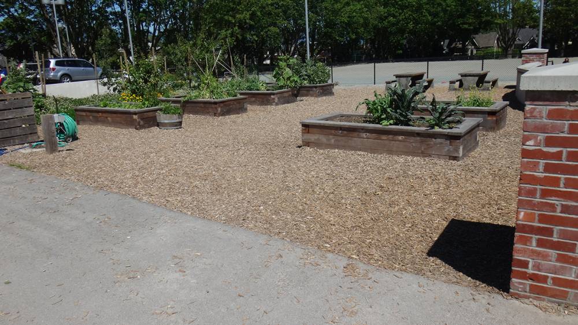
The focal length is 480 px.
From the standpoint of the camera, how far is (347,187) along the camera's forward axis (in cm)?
629

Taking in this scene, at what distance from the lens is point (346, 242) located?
462 centimetres

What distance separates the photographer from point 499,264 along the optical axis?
13.2 feet

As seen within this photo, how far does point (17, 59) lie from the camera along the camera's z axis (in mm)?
50312

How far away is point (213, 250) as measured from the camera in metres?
4.56

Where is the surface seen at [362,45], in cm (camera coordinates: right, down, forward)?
(940, -1497, 6178)

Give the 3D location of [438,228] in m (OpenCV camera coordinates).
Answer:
(1.51, 0.67, 4.85)

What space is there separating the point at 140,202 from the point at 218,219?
127 centimetres

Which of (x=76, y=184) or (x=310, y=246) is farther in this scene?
(x=76, y=184)

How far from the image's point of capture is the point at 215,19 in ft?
128

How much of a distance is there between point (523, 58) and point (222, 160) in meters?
12.5

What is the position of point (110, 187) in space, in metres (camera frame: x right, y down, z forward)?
(-2.54, 0.35, 6.84)

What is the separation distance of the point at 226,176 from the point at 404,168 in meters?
2.62

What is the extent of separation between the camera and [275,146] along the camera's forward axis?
29.9 feet

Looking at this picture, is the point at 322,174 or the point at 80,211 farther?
the point at 322,174

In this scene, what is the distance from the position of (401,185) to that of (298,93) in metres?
11.3

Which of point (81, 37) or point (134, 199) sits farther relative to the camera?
point (81, 37)

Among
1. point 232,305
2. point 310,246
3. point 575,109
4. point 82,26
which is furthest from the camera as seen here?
point 82,26

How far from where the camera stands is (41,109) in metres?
13.5

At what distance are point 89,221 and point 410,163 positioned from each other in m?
4.49

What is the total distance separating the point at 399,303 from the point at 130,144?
7818mm

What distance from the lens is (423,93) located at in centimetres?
855

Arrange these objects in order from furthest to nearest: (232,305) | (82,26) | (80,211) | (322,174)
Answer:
(82,26), (322,174), (80,211), (232,305)
